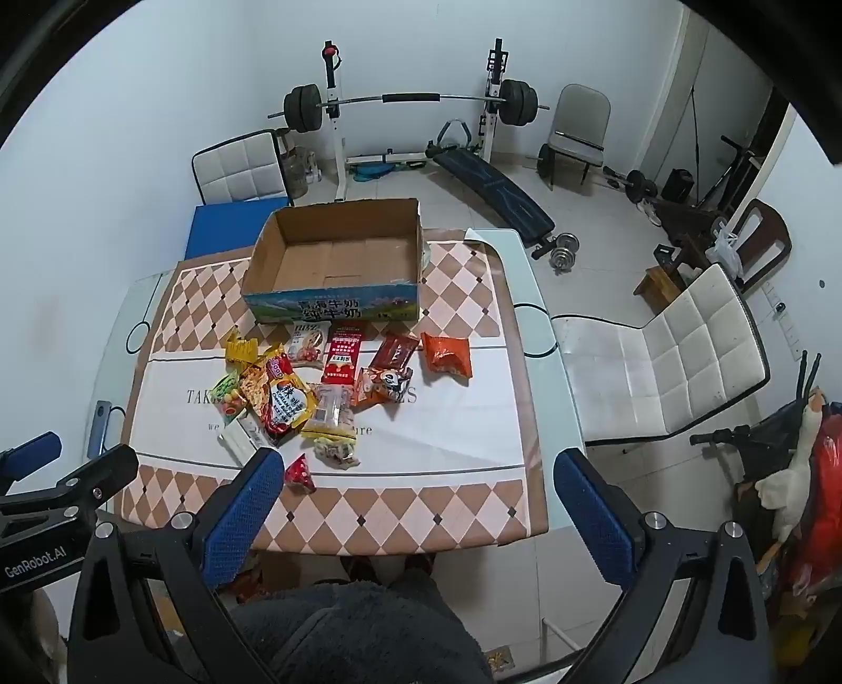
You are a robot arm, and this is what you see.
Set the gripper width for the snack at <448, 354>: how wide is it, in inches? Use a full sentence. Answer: The estimated width of the snack at <448, 354> is 3.2 in.
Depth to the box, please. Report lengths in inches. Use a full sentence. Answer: The box is at a depth of 27.0 in.
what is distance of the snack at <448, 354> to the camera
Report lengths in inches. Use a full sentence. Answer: The snack at <448, 354> is at a depth of 22.0 in.
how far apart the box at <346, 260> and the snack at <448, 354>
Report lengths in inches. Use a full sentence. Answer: The direct distance between the box at <346, 260> and the snack at <448, 354> works out to 12.8 in.
